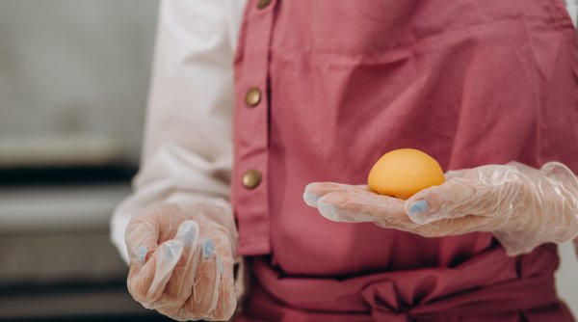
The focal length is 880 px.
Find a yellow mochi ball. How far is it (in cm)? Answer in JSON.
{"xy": [405, 173], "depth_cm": 66.0}
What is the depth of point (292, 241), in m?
0.768
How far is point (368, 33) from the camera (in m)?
0.731
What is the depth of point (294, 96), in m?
0.775
